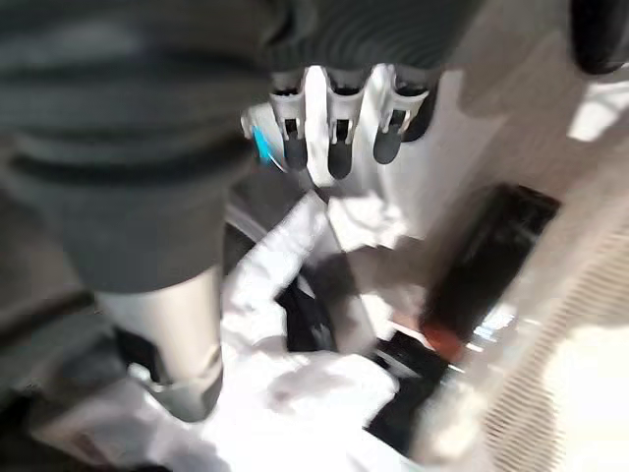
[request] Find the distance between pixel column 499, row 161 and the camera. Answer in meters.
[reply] ~0.461 meters
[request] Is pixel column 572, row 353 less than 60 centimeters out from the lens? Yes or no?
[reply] Yes
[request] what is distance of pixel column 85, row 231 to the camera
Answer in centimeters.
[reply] ~6.7 centimeters
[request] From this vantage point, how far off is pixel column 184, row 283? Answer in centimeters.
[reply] ~8.5 centimeters
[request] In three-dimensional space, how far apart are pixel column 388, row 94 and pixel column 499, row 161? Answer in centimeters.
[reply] ~42.7 centimeters
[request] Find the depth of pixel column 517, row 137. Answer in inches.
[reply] ~17.3 inches
